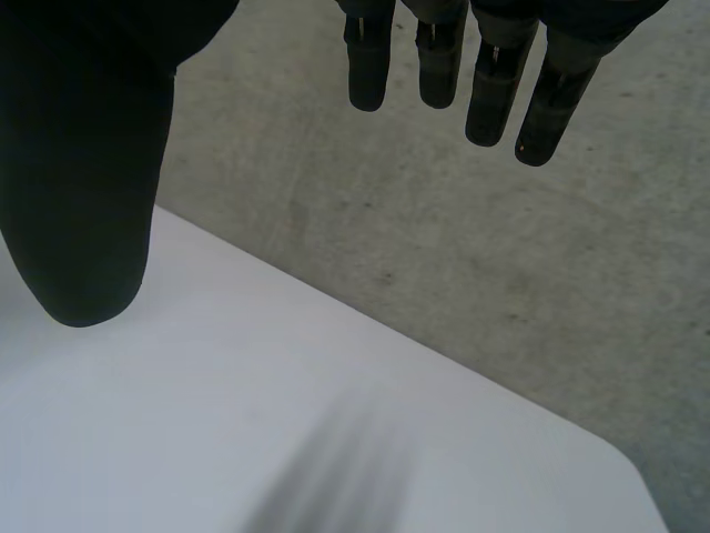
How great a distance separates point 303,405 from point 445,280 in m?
0.312

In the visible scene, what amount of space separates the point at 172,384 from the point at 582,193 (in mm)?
572

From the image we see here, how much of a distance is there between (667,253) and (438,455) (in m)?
0.412

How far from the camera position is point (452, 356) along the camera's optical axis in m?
0.702

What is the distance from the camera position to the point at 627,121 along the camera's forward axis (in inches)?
22.43

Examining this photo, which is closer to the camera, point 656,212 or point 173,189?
point 656,212

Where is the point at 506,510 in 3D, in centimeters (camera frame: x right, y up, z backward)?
(16.3, -26.0, -45.6)

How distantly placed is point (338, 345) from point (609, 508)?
384mm

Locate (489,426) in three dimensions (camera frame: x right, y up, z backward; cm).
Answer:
(18.4, -21.7, -57.6)

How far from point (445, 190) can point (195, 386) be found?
0.437m

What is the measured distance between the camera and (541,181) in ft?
2.018

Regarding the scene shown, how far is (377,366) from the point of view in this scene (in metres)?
0.605

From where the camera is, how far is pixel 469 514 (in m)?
0.435

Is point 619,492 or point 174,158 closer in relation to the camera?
point 619,492

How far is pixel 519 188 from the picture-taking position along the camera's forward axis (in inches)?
24.65

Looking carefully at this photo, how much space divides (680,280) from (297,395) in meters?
0.532

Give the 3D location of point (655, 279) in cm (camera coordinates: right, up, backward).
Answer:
(41.9, -2.3, -59.7)

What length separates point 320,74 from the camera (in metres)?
0.681

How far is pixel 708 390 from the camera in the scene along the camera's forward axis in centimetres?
60.5

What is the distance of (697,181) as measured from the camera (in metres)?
0.560

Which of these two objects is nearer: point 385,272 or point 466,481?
point 466,481
